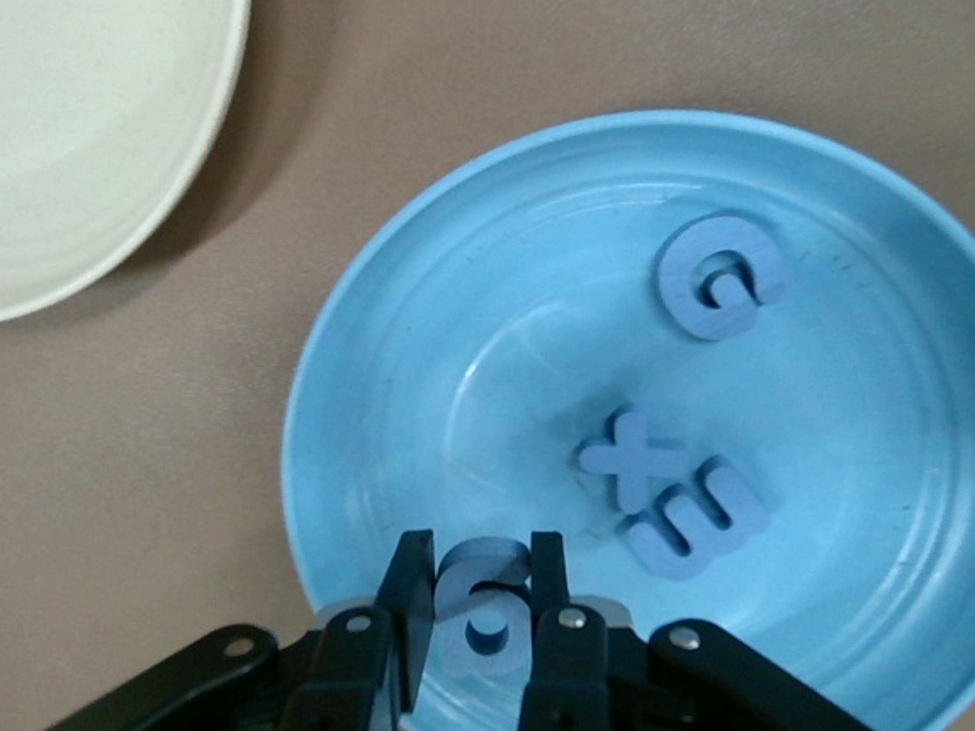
With the gripper at the image centre, which of its sides is more likely to bump the blue foam digit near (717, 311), left or right? Right.
After mirroring the image top-to-bottom, is the blue foam digit on the left or right side? Right.
